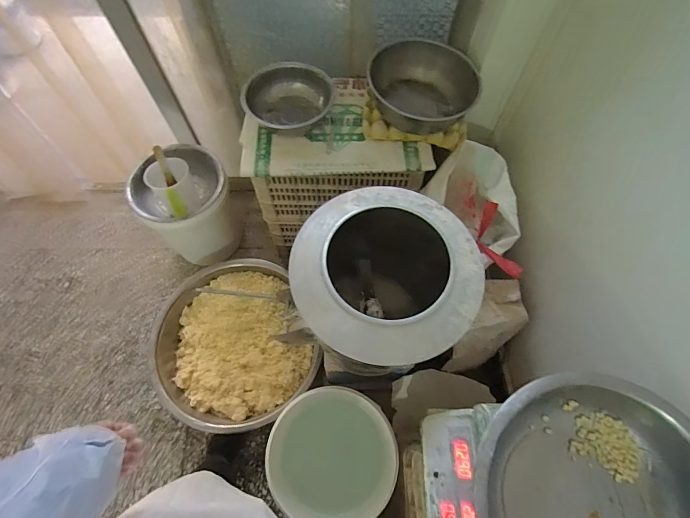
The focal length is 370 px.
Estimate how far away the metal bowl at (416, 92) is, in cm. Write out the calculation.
Edges: (367, 86), (481, 86)
Real size ≈ 30.1 cm
Apparent size = 481 - 367 = 114 px
Depth = focal length × real size / apparent size = 370 × 30.1 / 114 = 97.7 cm
